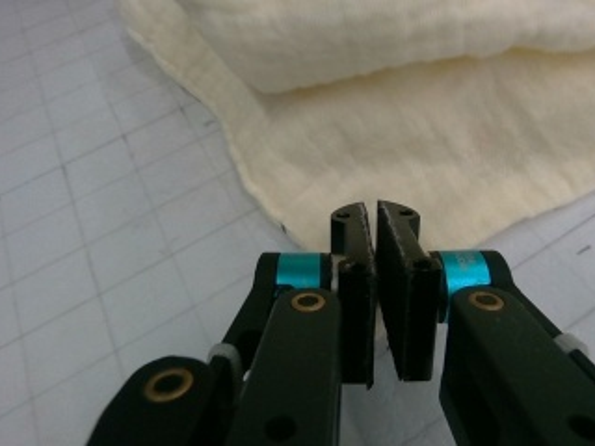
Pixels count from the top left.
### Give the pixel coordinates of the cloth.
437,140

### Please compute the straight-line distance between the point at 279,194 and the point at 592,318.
90 millimeters.

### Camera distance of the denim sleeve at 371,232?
There isn't a denim sleeve in this view.

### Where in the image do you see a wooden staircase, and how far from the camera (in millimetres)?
There isn't a wooden staircase in this view.

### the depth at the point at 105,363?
114 millimeters.

